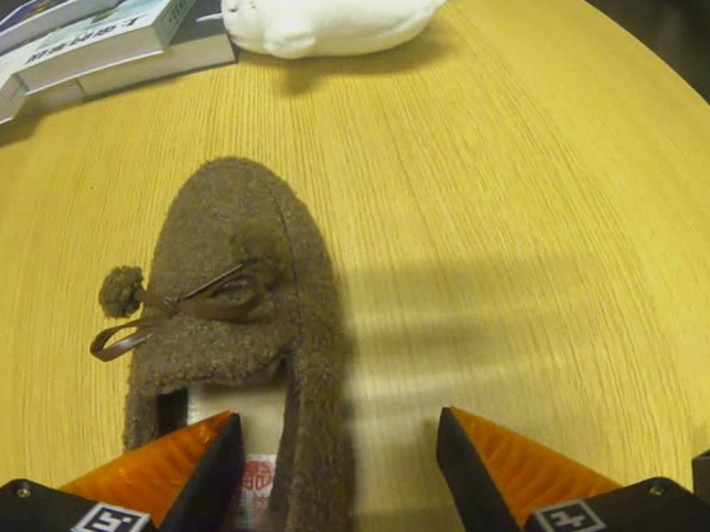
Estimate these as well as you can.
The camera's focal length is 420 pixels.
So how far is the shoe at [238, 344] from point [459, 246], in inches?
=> I'd say 5.6 in.
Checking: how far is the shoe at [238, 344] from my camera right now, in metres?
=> About 0.145 m from the camera.
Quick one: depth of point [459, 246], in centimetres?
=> 23.3 cm.
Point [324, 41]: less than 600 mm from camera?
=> Yes.
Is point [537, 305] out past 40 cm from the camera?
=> No.
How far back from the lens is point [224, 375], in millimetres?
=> Looks like 141 mm.
